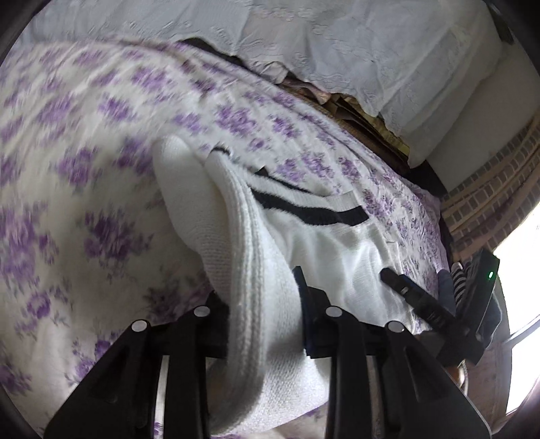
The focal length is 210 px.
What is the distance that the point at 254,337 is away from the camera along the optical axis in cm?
6.6

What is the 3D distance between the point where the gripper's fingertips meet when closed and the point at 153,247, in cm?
9.3

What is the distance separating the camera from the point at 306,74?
44.8cm

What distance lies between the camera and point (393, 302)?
0.847ft

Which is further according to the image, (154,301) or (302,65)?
(302,65)

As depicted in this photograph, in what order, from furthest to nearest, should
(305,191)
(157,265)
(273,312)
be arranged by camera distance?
1. (305,191)
2. (157,265)
3. (273,312)

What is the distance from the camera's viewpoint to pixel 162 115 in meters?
0.224

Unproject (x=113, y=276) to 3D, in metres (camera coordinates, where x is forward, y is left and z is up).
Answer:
(0.119, 0.114, -0.040)

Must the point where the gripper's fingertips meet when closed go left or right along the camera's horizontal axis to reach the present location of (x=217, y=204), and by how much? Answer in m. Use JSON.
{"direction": "left", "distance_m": 0.028}

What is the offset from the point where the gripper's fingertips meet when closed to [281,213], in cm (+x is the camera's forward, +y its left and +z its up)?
(9.0, -1.6, 4.3)

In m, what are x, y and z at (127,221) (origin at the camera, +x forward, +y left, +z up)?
(0.143, 0.116, 0.000)

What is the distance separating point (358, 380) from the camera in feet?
0.143

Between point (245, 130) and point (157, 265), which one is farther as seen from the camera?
point (245, 130)

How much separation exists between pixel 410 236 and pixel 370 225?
0.292 m

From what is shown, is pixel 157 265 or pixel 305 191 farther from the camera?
pixel 305 191

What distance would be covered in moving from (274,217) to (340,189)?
222 millimetres

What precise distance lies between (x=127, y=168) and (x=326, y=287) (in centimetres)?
23.4

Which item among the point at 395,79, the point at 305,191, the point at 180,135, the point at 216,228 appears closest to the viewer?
the point at 216,228

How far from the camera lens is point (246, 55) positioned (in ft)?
1.334

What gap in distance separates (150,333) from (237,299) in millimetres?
42

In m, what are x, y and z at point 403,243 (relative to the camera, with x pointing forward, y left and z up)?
(0.393, -0.306, -0.051)

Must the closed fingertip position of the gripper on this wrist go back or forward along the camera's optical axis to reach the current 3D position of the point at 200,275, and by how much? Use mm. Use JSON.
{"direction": "forward", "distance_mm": 25}

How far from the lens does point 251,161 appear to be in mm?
278

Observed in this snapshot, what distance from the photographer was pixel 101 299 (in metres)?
0.105

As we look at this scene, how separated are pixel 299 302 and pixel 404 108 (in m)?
0.749

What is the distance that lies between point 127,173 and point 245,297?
0.172 metres

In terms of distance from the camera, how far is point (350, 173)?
393 millimetres
